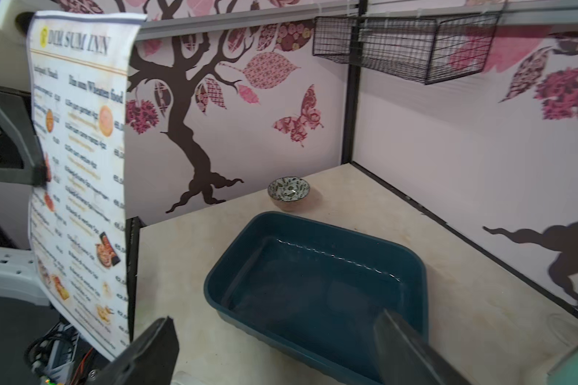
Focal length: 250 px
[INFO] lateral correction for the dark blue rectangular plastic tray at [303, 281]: right
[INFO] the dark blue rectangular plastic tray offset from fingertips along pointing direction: 12.1 inches
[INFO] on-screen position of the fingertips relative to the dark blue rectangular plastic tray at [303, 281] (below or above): below
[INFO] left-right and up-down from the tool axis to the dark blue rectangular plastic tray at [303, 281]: right: 2.0 inches / down: 11.4 inches
